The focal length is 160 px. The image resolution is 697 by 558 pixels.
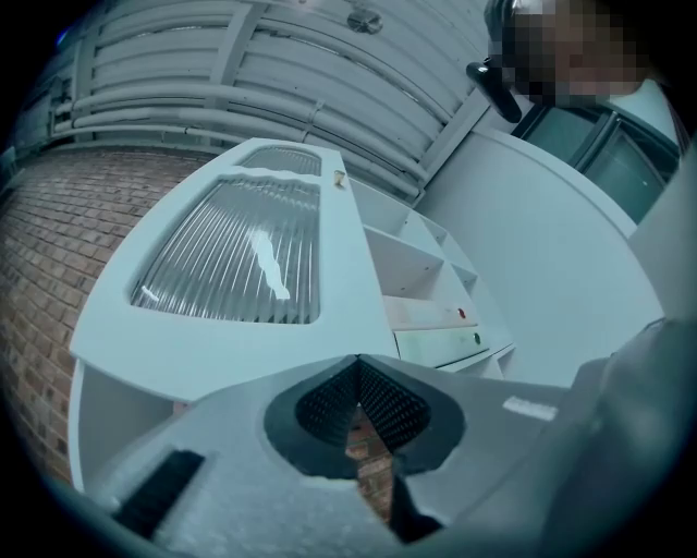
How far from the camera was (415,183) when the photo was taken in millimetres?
1242

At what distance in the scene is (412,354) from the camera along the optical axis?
203 mm

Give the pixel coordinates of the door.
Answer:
(217, 342)

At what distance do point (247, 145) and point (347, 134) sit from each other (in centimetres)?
81.3

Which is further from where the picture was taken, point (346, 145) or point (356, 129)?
point (346, 145)

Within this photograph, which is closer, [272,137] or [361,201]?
[361,201]

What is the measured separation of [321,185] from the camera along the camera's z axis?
0.802ft

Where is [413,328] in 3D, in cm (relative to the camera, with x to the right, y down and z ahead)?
(9.8, 8.1, 24.4)

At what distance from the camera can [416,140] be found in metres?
1.21

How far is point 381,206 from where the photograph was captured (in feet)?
2.18

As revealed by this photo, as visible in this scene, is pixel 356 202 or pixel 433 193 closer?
pixel 356 202

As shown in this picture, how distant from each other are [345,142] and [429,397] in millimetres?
1310

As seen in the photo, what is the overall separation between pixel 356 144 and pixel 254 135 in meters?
0.68

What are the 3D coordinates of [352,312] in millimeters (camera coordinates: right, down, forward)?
(1, 30, 137)

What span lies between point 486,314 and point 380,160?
1.19 metres

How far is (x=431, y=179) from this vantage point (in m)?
1.36

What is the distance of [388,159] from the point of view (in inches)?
40.88

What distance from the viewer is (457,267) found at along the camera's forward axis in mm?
555
